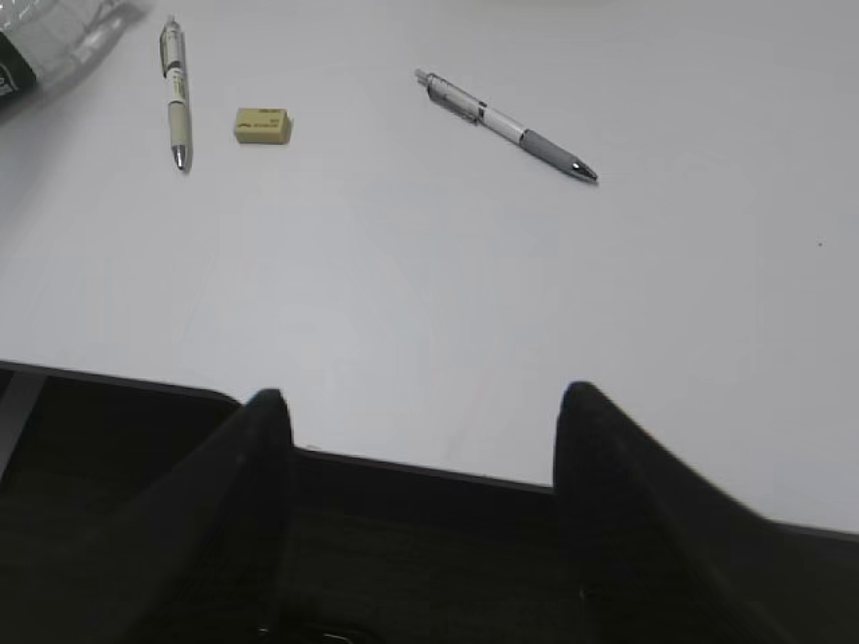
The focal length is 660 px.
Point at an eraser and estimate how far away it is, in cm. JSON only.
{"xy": [258, 126], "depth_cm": 42.9}
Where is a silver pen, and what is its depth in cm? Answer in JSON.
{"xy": [443, 93], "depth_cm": 43.8}
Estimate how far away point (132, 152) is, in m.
0.440
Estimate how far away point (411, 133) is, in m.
0.433
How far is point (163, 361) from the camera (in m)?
0.368
